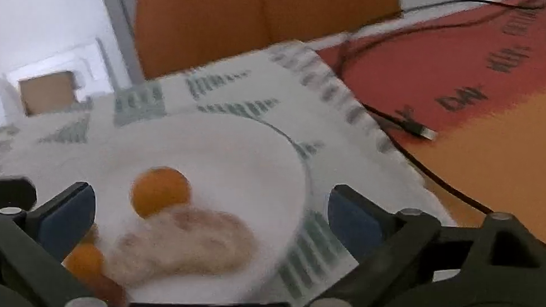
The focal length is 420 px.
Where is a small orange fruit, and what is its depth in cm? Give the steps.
Position in the image: (158, 189)
Opposite edges: (131, 200), (187, 179)
Size in the image = √((187 - 131)² + (200 - 179)²) = 60 px
Real size ≈ 3.7 cm
Depth = focal length · real size / size in the image = 420 · 3.7 / 60 = 25.9 cm
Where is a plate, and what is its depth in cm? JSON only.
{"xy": [242, 167], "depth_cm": 25.6}
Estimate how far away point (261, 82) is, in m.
0.39
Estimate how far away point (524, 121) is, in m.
0.25
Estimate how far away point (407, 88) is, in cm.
33.8
